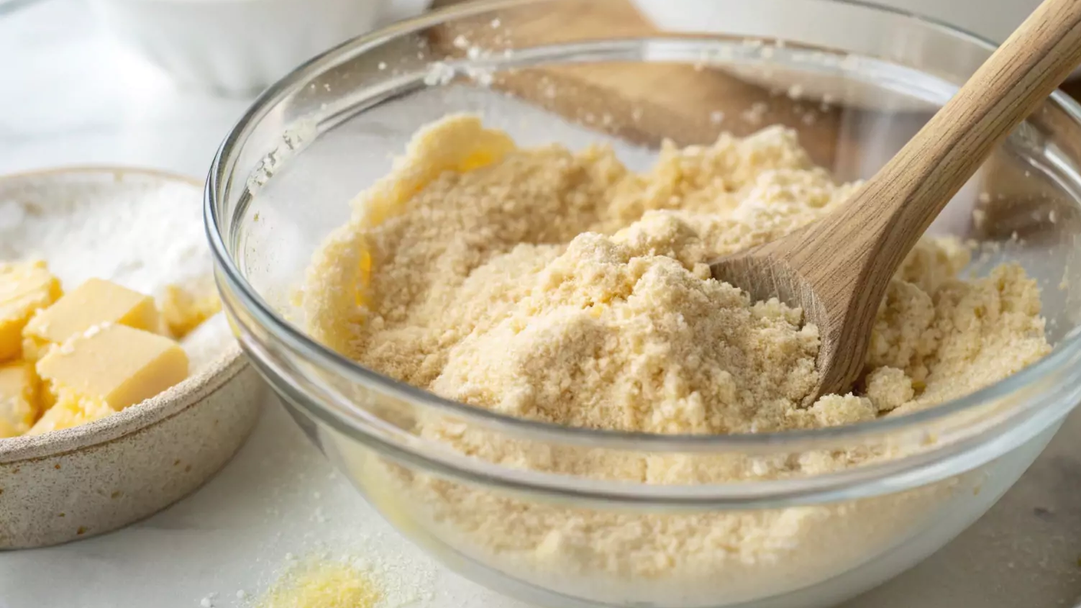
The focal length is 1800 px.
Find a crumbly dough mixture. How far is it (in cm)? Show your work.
Position in the image: (638, 345)
Endpoints: (308, 288), (1041, 356)
Size in the image = √((1041 − 308)² + (356 − 288)²) = 736 px
True size ≈ 18.4 cm
Distance from the camera = focal length × true size ÷ size in the image = 1800 × 18.4 ÷ 736 = 45.0 cm
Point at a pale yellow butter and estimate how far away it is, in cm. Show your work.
Position in the image: (111, 368)
Endpoints: (42, 377), (186, 358)
Size in the image = √((186 − 42)² + (377 − 358)²) = 145 px
True size ≈ 3.8 cm
Distance from the camera = focal length × true size ÷ size in the image = 1800 × 3.8 ÷ 145 = 47.2 cm
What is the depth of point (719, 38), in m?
0.566
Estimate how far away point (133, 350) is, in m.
0.472
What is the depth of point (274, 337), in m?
0.404
